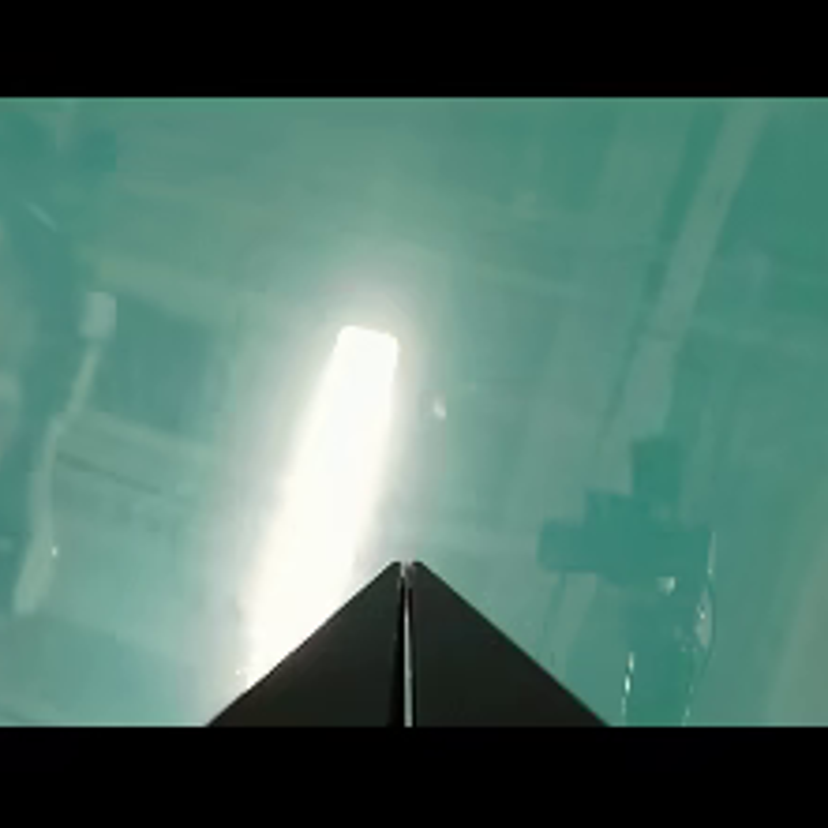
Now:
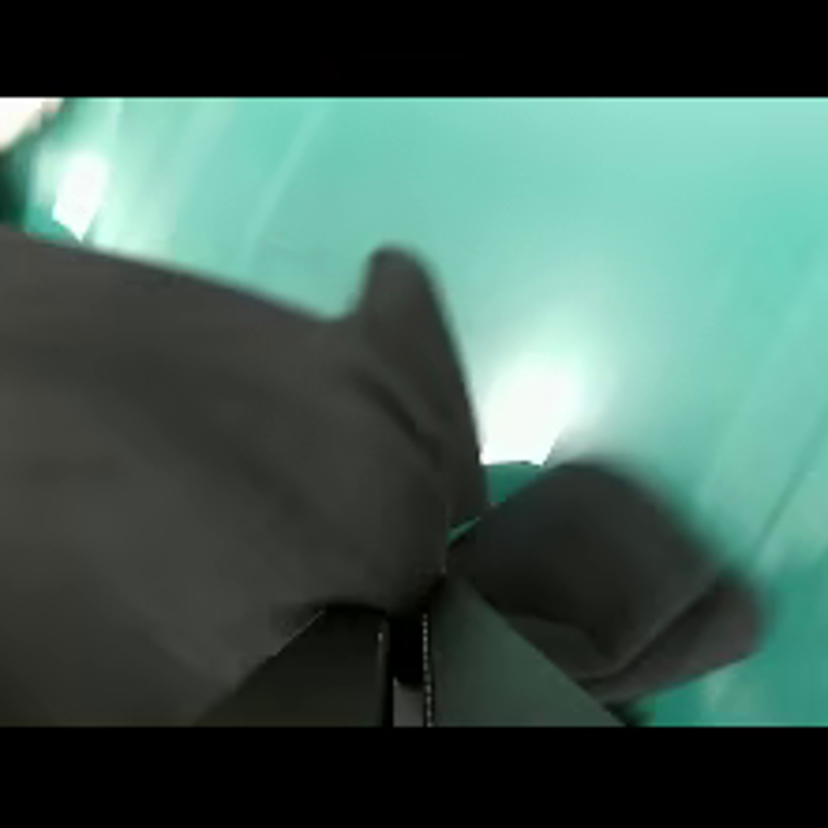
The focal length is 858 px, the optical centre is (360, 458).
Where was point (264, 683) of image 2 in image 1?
on the gripper
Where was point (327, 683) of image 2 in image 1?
on the gripper
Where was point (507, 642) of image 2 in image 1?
on the gripper
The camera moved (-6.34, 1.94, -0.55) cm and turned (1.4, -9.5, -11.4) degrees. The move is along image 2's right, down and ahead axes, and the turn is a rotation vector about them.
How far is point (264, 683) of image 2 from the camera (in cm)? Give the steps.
In image 1: it moves with the camera, so can't triangulate
Estimated depth ≈ 11.4 cm
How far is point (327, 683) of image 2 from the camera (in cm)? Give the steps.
In image 1: it moves with the camera, so can't triangulate
Estimated depth ≈ 11.5 cm
